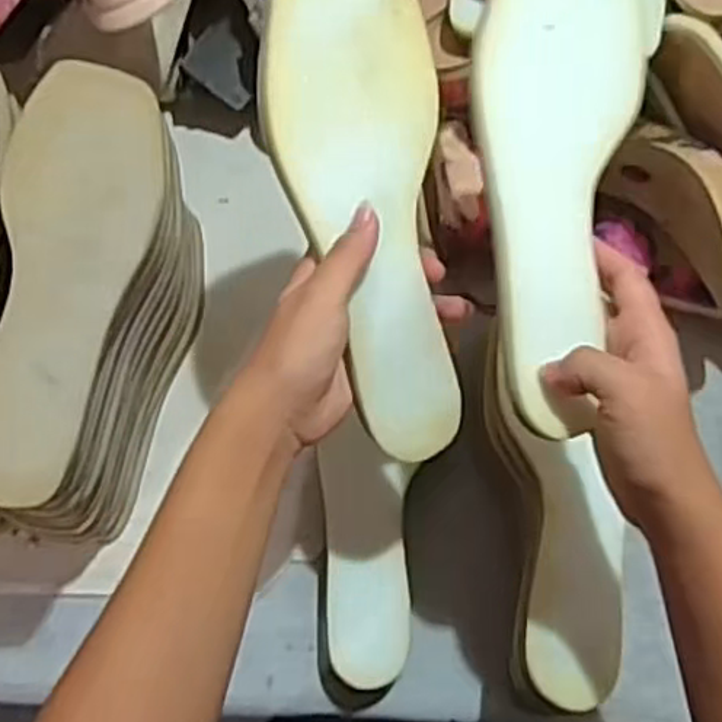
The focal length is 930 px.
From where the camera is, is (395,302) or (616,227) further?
(616,227)

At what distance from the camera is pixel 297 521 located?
1.991 ft

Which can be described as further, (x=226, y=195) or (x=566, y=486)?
(x=226, y=195)

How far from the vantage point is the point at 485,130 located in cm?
41.4

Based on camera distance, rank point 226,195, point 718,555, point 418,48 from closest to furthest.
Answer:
point 718,555
point 418,48
point 226,195

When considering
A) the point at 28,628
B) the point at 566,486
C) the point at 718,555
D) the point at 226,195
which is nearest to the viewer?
the point at 718,555

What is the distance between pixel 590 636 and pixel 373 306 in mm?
214

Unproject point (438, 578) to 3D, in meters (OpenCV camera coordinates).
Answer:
(0.050, 0.138, 0.597)

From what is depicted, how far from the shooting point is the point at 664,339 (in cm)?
39.6

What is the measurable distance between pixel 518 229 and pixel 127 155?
0.224m

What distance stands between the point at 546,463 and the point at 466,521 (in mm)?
100

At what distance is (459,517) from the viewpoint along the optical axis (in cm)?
60.4

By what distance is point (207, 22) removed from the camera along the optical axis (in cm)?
66.2

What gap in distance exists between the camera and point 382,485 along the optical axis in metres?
0.584

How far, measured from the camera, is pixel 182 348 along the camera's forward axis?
2.076 feet

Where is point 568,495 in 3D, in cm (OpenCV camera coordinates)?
(11.4, 7.4, 51.4)

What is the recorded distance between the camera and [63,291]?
47.7 cm

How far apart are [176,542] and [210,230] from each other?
33.8 centimetres

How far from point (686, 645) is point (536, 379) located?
0.130 meters

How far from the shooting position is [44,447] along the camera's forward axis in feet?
1.467

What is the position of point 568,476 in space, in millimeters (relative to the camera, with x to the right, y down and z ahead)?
(115, 64, 514)

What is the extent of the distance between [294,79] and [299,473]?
0.276 meters

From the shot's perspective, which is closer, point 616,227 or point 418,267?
point 418,267
